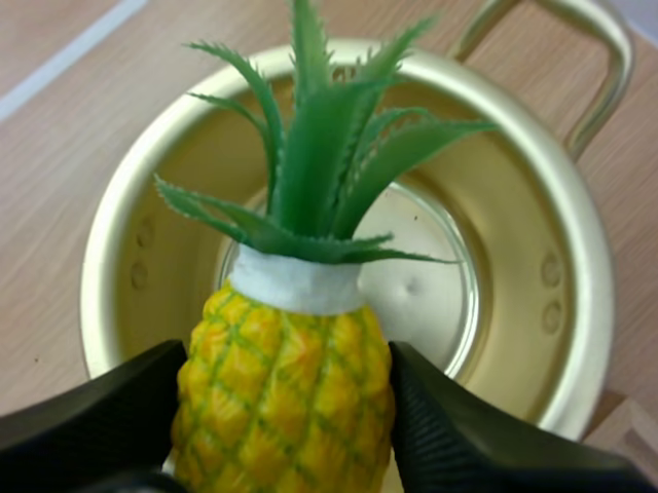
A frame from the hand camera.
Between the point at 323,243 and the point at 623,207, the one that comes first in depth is the point at 323,243.
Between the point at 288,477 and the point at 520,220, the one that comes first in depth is the point at 288,477.
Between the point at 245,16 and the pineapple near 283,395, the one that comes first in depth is the pineapple near 283,395.
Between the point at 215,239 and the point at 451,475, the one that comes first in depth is the point at 451,475.
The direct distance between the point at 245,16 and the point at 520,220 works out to 194 millimeters.
